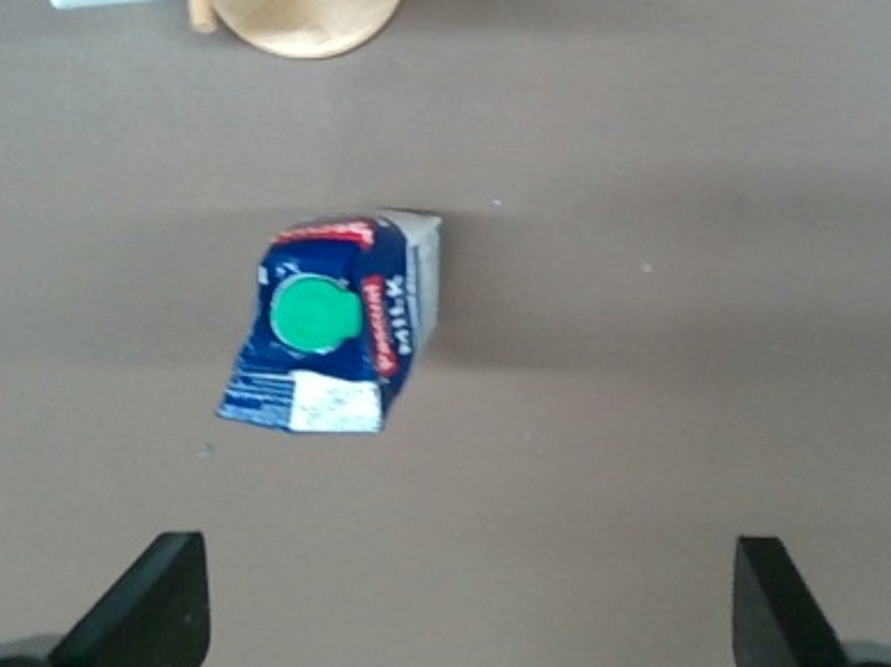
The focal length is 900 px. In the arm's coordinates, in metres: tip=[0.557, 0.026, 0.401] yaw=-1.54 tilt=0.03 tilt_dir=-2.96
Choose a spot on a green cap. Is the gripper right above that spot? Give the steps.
Green cap: pixel (317, 312)
Going straight down, the gripper lands at: (507, 272)
Gap right in the picture: about -0.077 m
Gap up in the picture: about 0.013 m (measured in the arm's xy plane; from this camera angle, the point appears below the landing spot)
Picture right, in the arm's axes = (cos(yaw), sin(yaw)) = (cos(-1.54), sin(-1.54)) = (0.031, -1.000)
Picture up, in the arm's axes = (-sin(yaw), cos(yaw)) = (1.000, 0.031)
Move = gap right * picture right + gap up * picture up = -0.077 * (0.031, -1.000) + 0.013 * (1.000, 0.031) = (0.011, 0.077) m
New position = tip + move = (0.557, 0.026) + (0.011, 0.077) = (0.568, 0.103) m
Distance to move = sqrt(0.011^2 + 0.077^2) = 0.078 m
Lined up (within 0.02 m)? 0.078 >= 0.02, so no
